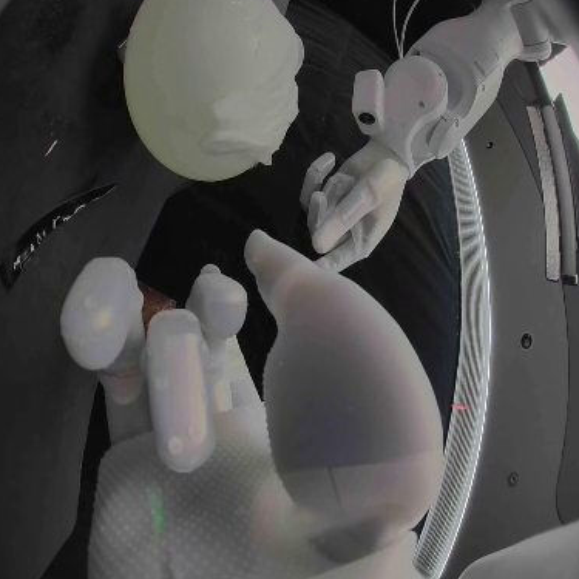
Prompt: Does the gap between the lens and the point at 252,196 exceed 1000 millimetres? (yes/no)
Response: No.

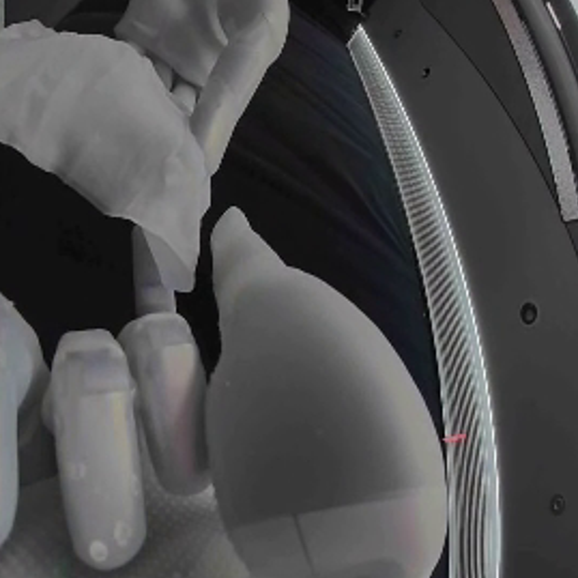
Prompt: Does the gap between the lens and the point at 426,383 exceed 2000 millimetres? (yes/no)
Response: No.

